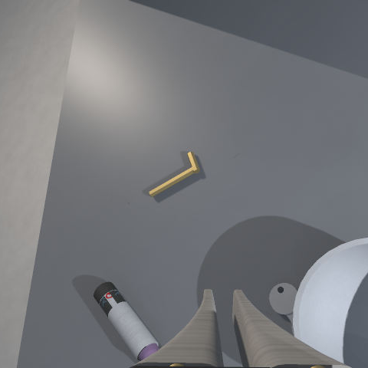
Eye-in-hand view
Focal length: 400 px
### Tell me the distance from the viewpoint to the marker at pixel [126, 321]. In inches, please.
Close to 11.0 inches.

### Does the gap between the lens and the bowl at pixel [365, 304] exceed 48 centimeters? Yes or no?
no

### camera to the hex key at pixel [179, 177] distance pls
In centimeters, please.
Around 31.7 centimeters.

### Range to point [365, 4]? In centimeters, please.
Close to 29.7 centimeters.

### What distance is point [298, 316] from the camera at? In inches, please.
It's roughly 8.1 inches from the lens.

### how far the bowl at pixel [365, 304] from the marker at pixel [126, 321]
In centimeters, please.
That's roughly 15.4 centimeters.

